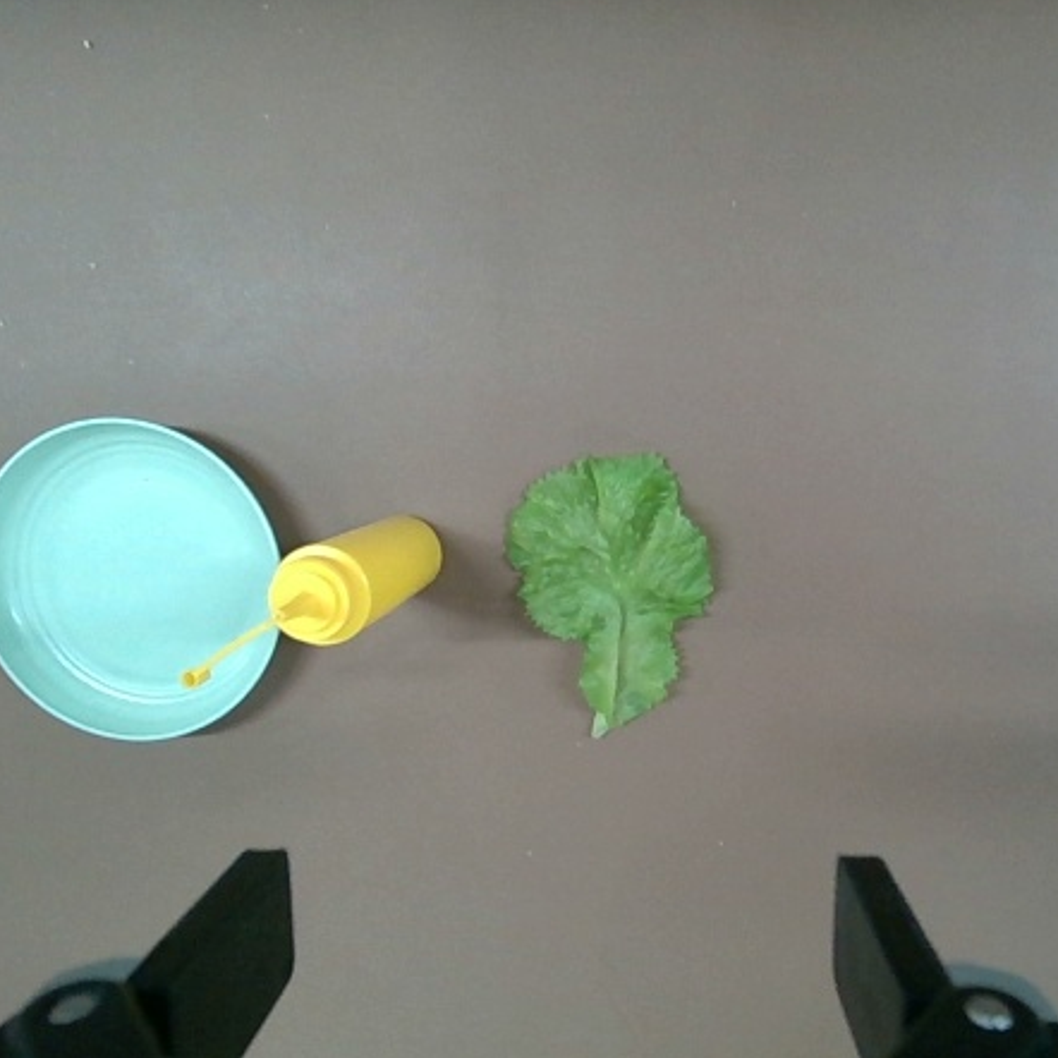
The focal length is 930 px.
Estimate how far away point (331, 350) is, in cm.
55.5
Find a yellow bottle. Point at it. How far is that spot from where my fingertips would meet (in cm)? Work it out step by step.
Where the fingertips would meet: pixel (572, 877), depth ≈ 16.4 cm
Yellow bottle: pixel (343, 582), depth ≈ 41.9 cm
Forward = object depth − fingertip depth = 41.9 − 16.4 = 25.5 cm
Right of the fingertips ≈ -12.0 cm
Down from the fingertips ≈ -4.0 cm
Distance = √(forward² + right² + down²) = √(25.5² + (-12.0)² + (-4.0)²) = 28.5 cm
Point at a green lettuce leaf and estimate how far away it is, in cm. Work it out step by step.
Pixel: (604, 546)
Edges: (563, 467), (671, 683)
Size in pixels = √((671 − 563)² + (683 − 467)²) = 241 px
True size ≈ 14.4 cm
Distance from the camera = focal length × true size ÷ size in pixels = 930 × 14.4 ÷ 241 = 55.6 cm
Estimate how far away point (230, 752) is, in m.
0.596
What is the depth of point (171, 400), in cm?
56.7
